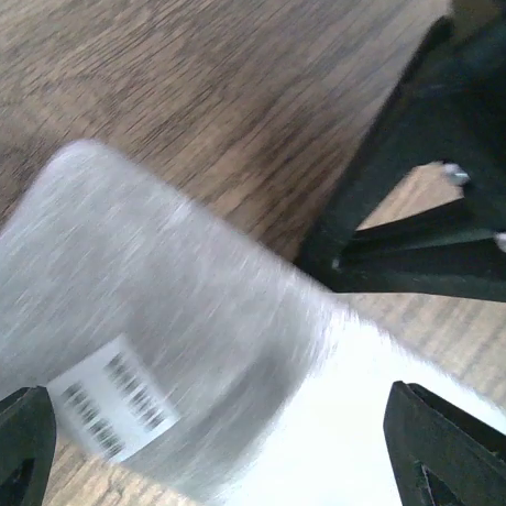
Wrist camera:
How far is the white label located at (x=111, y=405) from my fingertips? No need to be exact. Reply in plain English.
The separation between the fingertips and the white label located at (x=111, y=405) measures 3 cm.

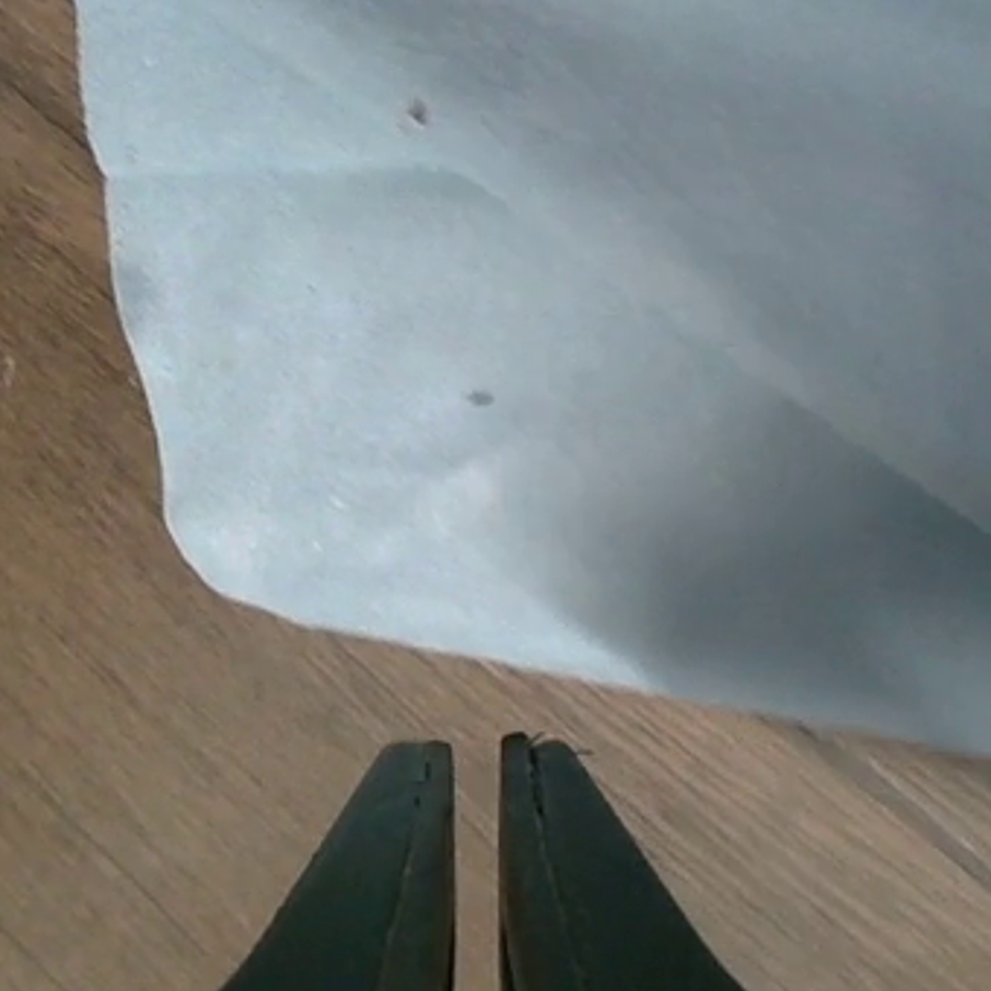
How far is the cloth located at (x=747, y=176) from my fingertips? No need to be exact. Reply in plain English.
The separation between the fingertips and the cloth located at (x=747, y=176) measures 6 cm.

